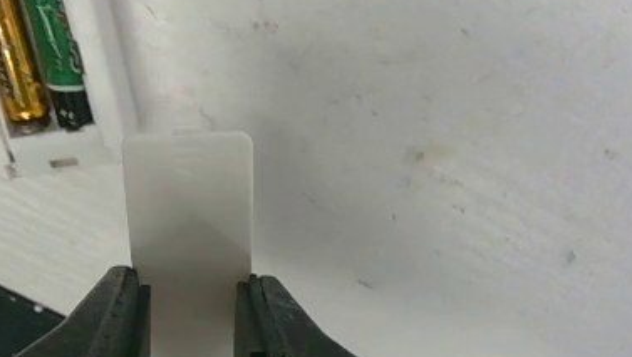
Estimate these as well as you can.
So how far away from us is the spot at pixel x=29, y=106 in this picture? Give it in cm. about 16.6 cm
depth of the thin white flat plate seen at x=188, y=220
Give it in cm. about 13.8 cm
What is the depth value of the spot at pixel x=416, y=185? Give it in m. about 0.206 m
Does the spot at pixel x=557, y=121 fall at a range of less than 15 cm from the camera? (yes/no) no
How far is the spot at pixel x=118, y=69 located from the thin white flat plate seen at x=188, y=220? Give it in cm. about 5.5 cm
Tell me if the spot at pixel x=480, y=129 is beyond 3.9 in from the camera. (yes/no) yes
